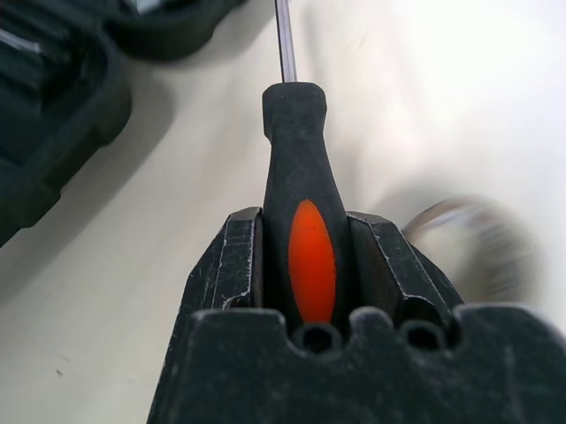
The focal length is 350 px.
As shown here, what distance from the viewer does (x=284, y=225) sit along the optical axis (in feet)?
0.271

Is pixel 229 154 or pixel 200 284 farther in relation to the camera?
pixel 229 154

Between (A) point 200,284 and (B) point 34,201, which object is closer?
(A) point 200,284

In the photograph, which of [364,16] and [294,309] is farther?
[364,16]

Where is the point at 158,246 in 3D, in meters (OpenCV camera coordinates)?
(-0.044, 0.013, 0.126)

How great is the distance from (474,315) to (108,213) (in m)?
0.121

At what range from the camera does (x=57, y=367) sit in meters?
0.113

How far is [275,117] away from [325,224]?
0.121 ft

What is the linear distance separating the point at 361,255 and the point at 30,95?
14.4cm

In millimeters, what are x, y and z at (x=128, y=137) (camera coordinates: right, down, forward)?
(-62, -30, 143)

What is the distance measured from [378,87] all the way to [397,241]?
100 millimetres

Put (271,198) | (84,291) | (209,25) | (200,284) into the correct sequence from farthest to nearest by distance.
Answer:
1. (209,25)
2. (84,291)
3. (271,198)
4. (200,284)

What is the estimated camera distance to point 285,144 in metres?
0.096

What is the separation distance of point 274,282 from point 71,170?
97 millimetres

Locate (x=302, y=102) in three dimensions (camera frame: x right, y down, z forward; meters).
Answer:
(0.007, -0.031, 0.102)

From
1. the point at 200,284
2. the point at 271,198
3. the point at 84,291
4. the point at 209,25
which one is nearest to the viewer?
the point at 200,284

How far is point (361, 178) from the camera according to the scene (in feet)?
0.451

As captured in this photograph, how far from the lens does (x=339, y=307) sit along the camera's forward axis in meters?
0.075

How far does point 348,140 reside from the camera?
144mm

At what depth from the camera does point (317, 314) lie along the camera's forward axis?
73 mm

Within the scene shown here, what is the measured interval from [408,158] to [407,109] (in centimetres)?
2.5

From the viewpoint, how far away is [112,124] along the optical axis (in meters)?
0.136

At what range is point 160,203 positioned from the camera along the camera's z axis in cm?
13.2
